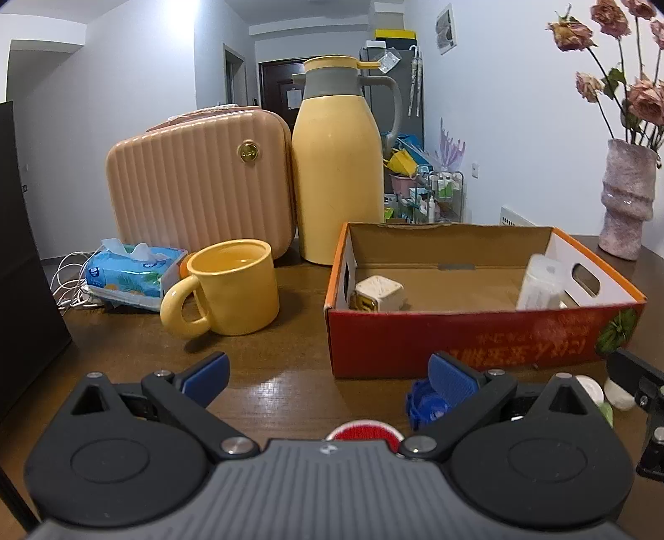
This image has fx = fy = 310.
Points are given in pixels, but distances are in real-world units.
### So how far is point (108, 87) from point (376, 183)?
Approximately 316.8 centimeters

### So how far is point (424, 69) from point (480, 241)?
Approximately 273.7 centimeters

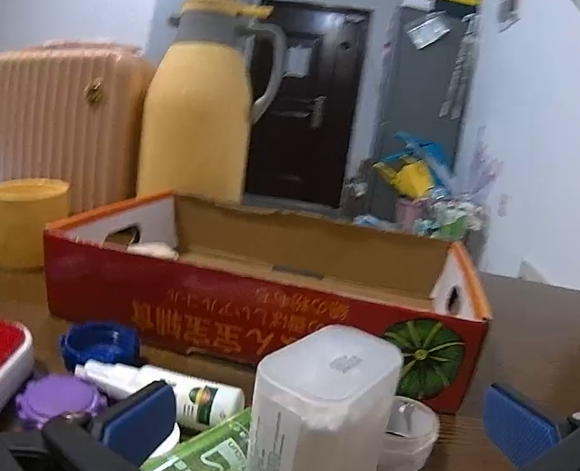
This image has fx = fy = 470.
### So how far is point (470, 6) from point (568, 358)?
Approximately 309.6 centimeters

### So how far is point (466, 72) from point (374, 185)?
Approximately 99.4 centimeters

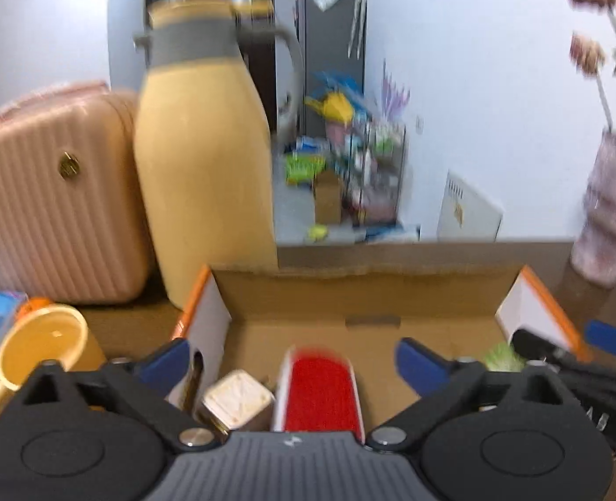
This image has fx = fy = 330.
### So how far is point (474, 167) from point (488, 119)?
Approximately 21.1 centimeters

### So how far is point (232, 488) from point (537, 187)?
Approximately 106.0 centimeters

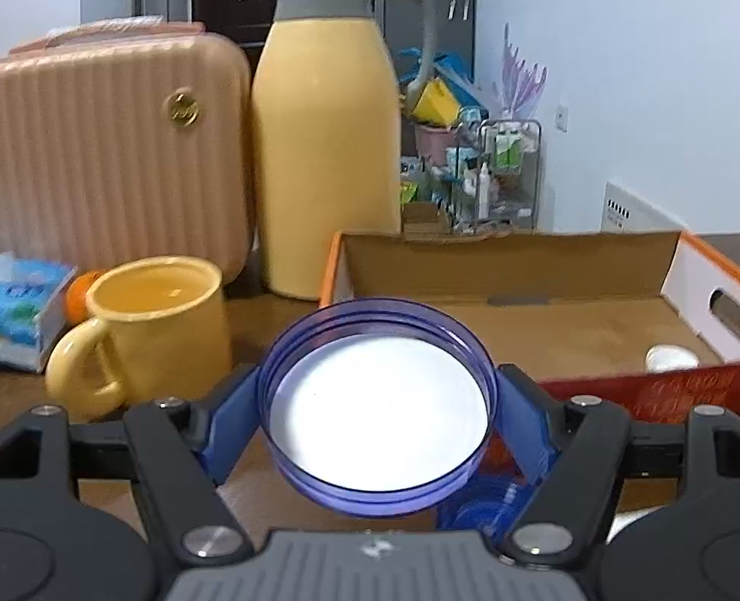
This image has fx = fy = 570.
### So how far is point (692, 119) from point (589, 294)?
Approximately 89.8 centimeters

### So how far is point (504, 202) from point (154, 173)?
Approximately 186.2 centimeters

